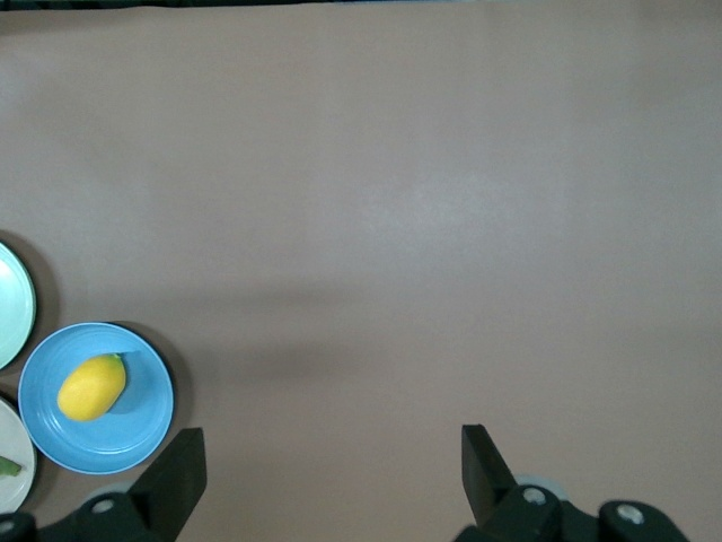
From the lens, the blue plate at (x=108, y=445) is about 57.2 centimeters away.
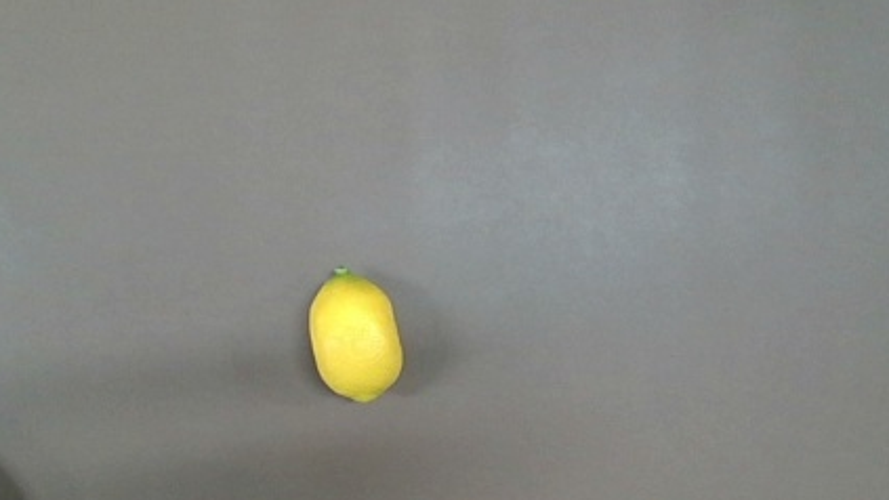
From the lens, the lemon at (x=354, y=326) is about 53.1 centimeters away.
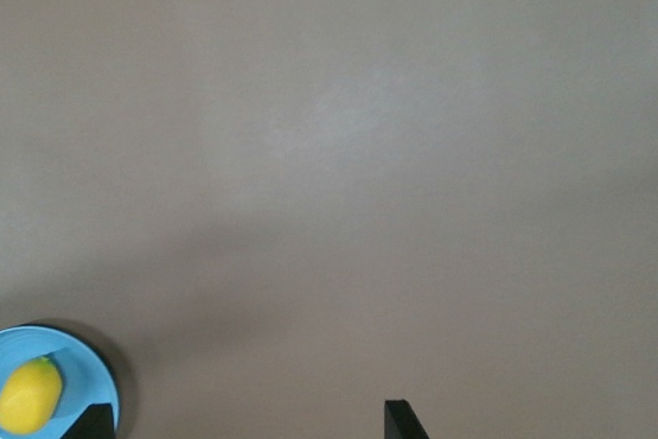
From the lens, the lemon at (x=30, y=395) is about 49.9 centimeters away.
